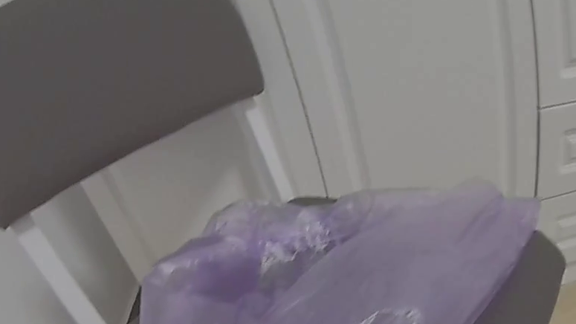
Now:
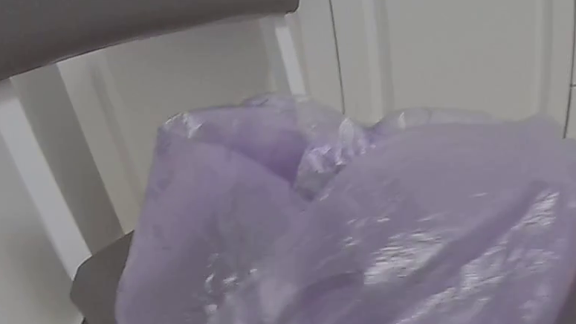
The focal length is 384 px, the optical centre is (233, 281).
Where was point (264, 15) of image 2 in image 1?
[235, 102]
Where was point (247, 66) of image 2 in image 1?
[228, 138]
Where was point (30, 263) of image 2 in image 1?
[61, 315]
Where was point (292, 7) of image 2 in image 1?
[259, 90]
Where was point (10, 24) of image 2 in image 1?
[21, 174]
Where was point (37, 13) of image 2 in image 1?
[41, 161]
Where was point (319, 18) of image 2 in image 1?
[286, 88]
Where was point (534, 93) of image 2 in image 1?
[501, 120]
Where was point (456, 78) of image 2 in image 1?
[422, 120]
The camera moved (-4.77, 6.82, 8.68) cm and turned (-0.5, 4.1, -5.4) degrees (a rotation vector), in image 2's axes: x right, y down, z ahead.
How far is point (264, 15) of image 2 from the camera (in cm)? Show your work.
Match in image 1: (235, 102)
Lens distortion: too large to triangulate
Depth ≈ 40.1 cm
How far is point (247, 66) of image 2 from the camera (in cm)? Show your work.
Match in image 1: (228, 138)
Lens distortion: too large to triangulate
Depth ≈ 48.9 cm
